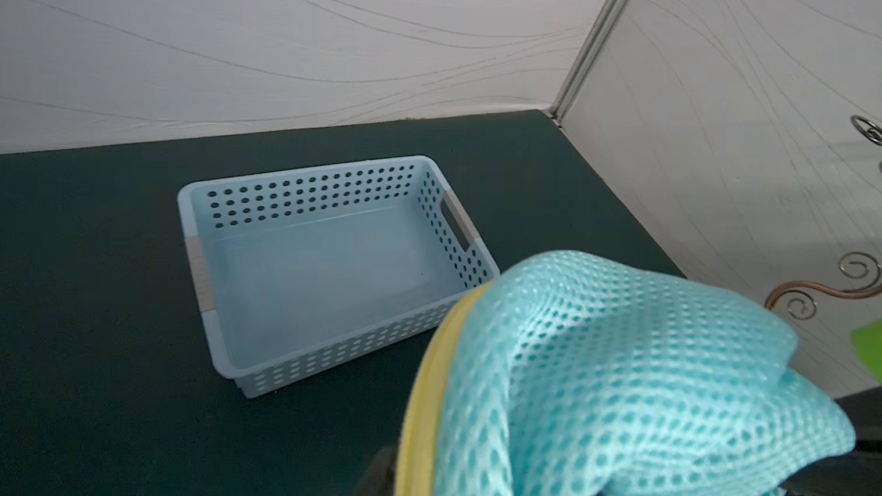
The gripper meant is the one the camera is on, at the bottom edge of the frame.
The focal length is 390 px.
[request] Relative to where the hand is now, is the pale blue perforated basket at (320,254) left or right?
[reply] Left, I think.
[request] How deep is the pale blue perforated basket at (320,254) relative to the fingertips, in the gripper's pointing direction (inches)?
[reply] About 14.4in.
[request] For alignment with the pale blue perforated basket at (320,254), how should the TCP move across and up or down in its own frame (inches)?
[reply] Move 7.6in to the left and 5.1in down.
